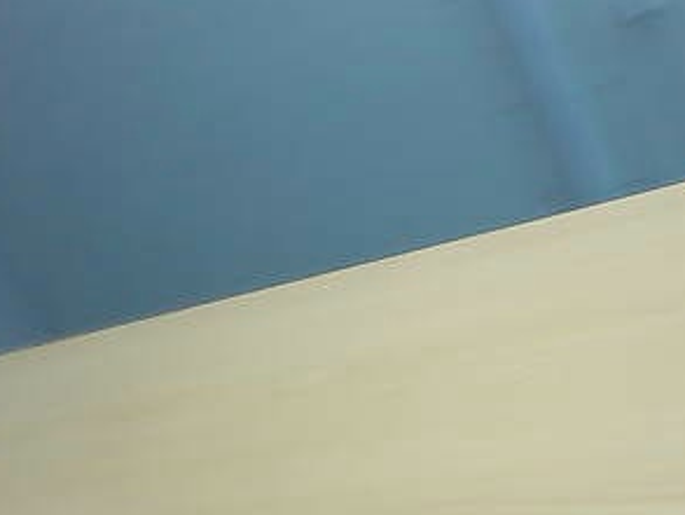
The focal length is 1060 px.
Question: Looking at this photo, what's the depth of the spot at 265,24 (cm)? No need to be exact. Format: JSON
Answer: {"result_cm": 214}

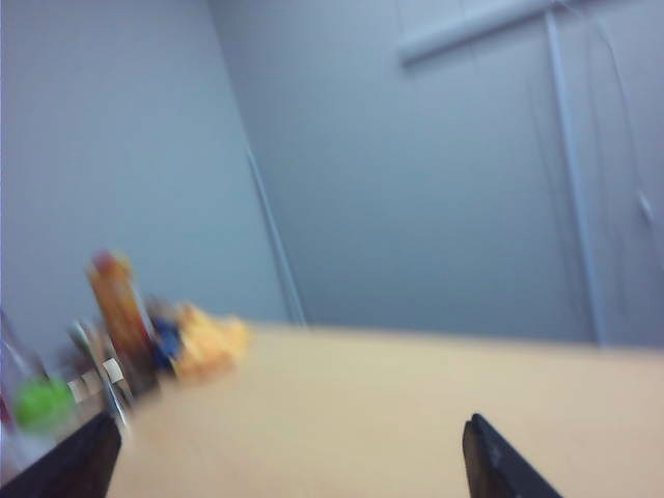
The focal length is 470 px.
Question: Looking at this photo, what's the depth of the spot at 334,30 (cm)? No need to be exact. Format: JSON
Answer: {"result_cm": 207}

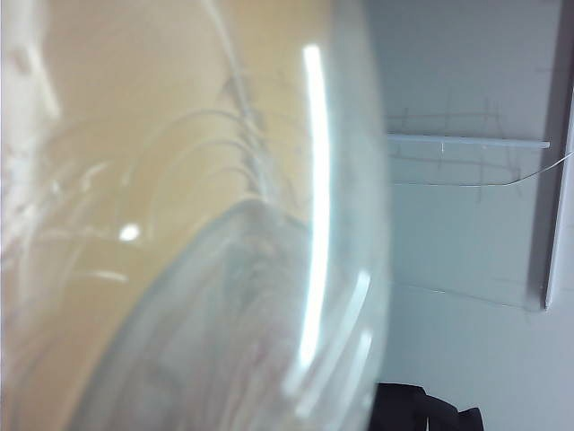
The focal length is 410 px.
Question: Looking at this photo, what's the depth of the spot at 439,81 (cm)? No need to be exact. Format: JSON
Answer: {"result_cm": 171}

